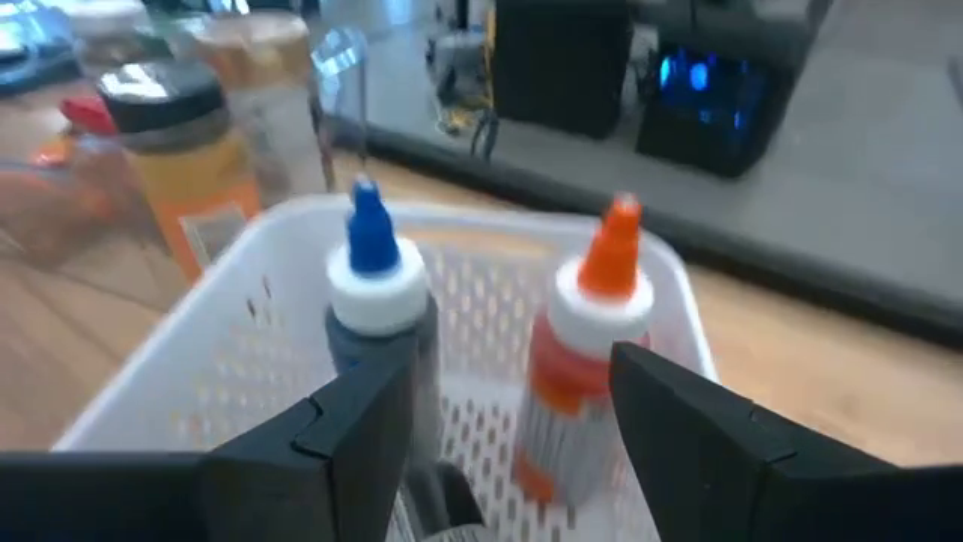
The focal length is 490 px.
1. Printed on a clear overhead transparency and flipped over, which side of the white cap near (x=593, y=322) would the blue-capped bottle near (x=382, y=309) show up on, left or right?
right
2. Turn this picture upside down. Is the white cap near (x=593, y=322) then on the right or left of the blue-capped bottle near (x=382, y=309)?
left
